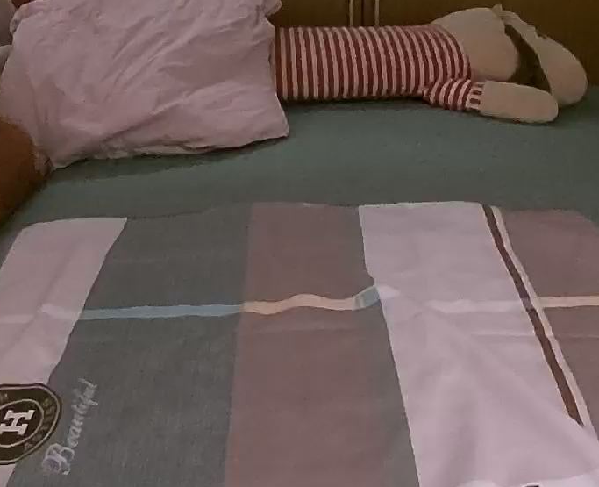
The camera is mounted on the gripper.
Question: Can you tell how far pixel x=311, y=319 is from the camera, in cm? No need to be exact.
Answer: 45

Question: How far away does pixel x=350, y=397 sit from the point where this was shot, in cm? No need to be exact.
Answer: 37

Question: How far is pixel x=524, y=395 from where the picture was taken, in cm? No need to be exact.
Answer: 36

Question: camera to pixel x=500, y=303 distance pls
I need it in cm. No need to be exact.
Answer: 47

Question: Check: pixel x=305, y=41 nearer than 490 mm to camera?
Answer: No

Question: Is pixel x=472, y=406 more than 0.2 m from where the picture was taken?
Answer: Yes

